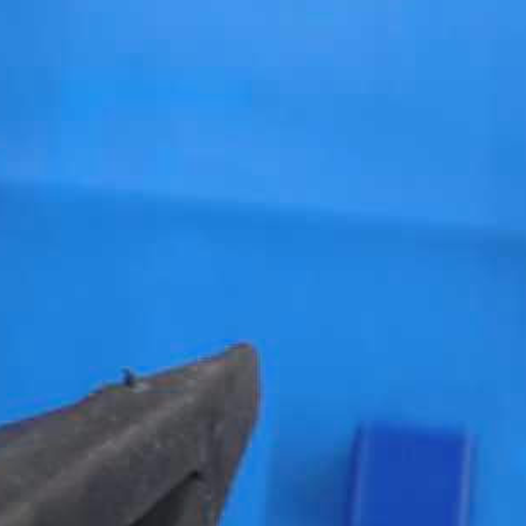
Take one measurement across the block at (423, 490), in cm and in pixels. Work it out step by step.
True size ≈ 3.8 cm
Opposite edges: (348, 487), (469, 493)
Apparent size = √((469 − 348)² + (493 − 487)²) = 121 px
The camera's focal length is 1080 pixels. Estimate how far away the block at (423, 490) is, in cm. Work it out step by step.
Depth = focal length × true size ÷ apparent size = 1080 × 3.8 ÷ 121 = 33.9 cm
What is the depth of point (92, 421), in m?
0.123
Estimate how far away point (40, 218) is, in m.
0.401
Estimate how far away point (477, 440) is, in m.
0.389
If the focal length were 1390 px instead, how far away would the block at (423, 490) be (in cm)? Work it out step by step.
Depth = focal length × true size ÷ apparent size = 1390 × 3.8 ÷ 121 = 43.7 cm
